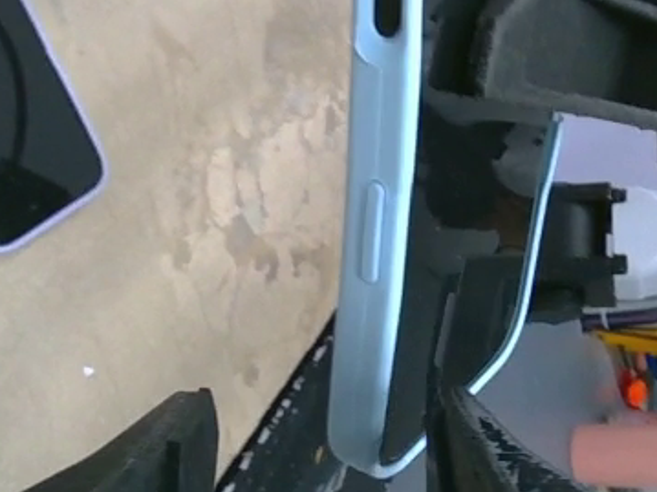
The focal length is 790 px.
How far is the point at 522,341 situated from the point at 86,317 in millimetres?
475

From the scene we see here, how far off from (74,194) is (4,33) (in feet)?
0.227

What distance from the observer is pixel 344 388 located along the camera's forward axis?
0.482ft

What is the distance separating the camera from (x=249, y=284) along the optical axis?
1.453 feet

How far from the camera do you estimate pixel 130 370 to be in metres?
0.368

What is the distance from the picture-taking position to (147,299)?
0.381m

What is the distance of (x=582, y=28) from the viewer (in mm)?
157

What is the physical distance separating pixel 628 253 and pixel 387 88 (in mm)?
406

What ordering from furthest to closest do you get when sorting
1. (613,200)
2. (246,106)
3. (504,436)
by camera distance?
(613,200) > (246,106) > (504,436)

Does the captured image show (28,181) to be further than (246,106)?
No

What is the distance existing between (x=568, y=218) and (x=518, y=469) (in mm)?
426

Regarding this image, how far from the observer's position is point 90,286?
0.356 metres

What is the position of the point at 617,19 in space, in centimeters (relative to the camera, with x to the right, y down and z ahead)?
(6.2, -4.9, 16.7)

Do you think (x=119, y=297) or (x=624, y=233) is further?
(x=624, y=233)

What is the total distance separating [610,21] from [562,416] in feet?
2.262

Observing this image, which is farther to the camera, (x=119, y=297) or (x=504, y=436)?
(x=119, y=297)

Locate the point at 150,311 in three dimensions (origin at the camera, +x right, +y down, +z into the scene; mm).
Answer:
(-85, 32, 382)

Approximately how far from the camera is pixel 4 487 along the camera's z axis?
12.24 inches

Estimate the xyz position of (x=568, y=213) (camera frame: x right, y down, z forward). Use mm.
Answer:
(155, -21, 502)

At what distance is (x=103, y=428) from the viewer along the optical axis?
35.2cm

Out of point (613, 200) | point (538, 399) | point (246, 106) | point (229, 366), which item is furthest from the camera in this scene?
point (538, 399)

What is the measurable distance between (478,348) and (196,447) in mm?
74

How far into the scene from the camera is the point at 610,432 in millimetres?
799
